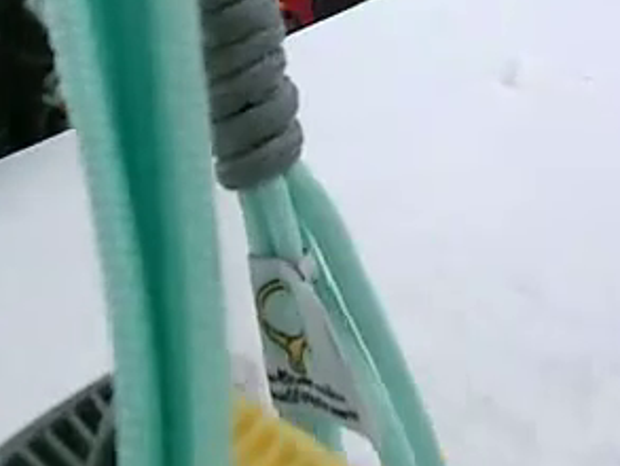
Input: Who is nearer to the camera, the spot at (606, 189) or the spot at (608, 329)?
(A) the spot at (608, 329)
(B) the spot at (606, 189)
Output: (A)
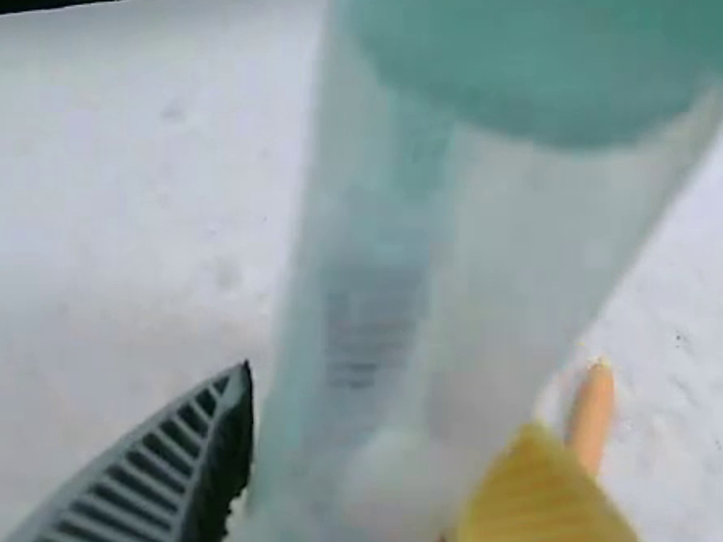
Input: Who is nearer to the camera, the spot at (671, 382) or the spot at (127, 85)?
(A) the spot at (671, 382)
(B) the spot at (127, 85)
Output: (A)
